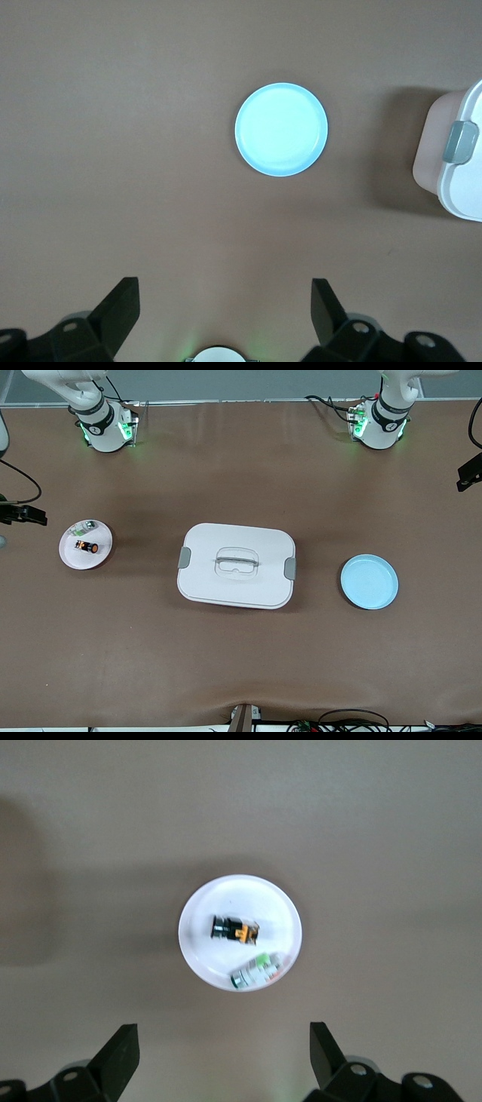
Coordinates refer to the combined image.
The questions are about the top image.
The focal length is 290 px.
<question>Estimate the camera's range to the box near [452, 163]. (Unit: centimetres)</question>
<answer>It's 45.4 cm away.</answer>
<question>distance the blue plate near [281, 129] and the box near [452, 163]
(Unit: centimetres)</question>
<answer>~29.7 cm</answer>
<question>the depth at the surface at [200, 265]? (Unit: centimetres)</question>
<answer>I'd say 67.7 cm.</answer>
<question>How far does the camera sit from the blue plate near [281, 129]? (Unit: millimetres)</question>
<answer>The depth is 597 mm.</answer>
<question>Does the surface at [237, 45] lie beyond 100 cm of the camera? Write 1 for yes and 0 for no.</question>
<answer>0</answer>
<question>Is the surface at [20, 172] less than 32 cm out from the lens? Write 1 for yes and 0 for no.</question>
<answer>0</answer>
